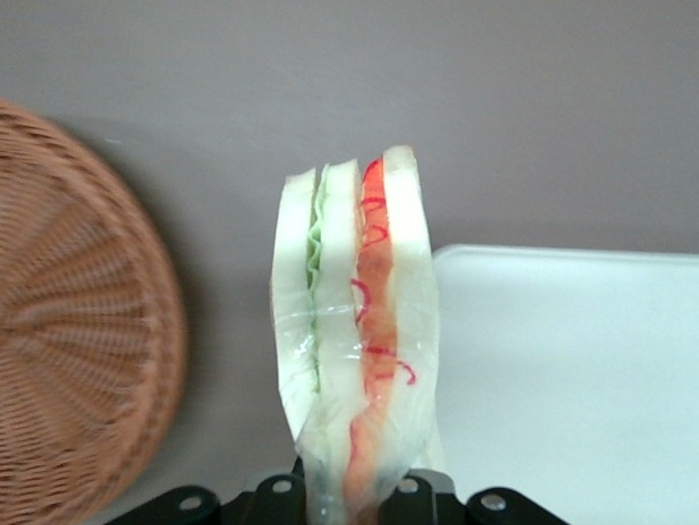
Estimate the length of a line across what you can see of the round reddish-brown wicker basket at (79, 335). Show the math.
Real size ≈ 23.5 cm
Edges: (79, 146), (79, 520)
Size in the image = 520 − 146 = 374 px
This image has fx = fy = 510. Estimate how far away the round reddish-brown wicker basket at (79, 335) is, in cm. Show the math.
Depth = focal length × real size ÷ size in the image = 510 × 23.5 ÷ 374 = 32.0 cm
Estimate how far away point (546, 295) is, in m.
0.386
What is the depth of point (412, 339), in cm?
13.2
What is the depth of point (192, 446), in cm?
38.3
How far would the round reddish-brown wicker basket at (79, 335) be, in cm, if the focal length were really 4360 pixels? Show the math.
Depth = focal length × real size ÷ size in the image = 4360 × 23.5 ÷ 374 = 274.0 cm
